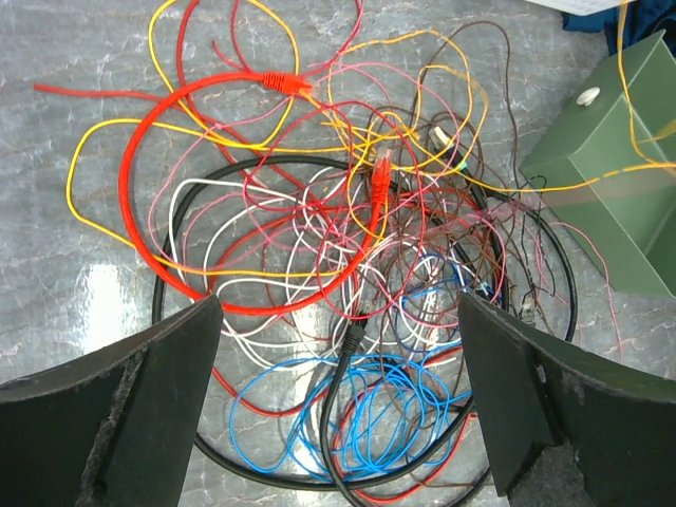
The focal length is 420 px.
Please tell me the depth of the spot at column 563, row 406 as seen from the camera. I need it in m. 0.079 m
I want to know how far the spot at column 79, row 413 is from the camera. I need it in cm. 6.9 cm
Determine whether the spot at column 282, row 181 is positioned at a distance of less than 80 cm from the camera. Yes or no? yes
